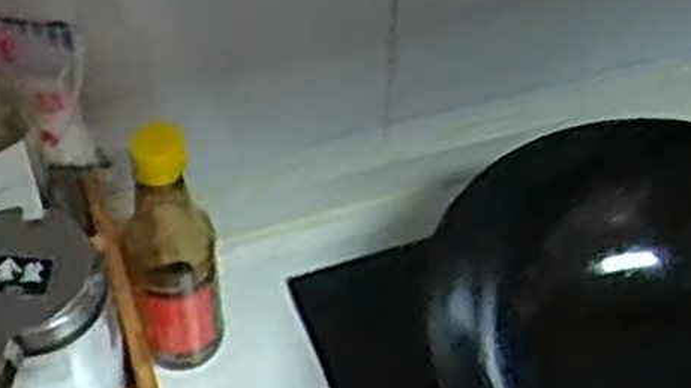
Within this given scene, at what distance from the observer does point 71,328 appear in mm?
598

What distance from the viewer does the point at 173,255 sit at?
2.353 feet

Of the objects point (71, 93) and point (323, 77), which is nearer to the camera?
point (71, 93)

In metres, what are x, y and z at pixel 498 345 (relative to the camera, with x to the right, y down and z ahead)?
(0.084, 0.083, 0.639)

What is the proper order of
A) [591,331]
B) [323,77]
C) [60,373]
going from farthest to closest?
1. [323,77]
2. [591,331]
3. [60,373]

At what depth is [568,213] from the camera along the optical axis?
2.401ft

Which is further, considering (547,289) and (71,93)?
(547,289)

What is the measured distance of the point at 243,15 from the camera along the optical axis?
92.8 cm

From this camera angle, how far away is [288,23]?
90.6 centimetres

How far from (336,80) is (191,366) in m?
0.26

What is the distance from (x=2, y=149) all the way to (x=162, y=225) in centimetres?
13.5

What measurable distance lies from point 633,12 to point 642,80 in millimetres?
86

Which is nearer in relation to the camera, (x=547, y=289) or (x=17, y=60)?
(x=17, y=60)

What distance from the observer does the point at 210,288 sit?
0.73 metres

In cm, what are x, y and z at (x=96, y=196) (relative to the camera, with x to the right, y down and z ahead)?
(-14.7, 0.2, 69.9)

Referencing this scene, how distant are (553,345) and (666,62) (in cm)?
63.9

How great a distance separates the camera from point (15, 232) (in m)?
0.59

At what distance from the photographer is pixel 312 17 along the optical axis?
89.1cm

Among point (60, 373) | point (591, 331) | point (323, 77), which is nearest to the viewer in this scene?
point (60, 373)

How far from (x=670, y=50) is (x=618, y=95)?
0.11m

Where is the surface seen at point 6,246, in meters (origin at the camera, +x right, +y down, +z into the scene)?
(-0.167, 0.026, 0.583)

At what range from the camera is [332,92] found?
91.2 cm

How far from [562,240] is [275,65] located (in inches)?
11.94
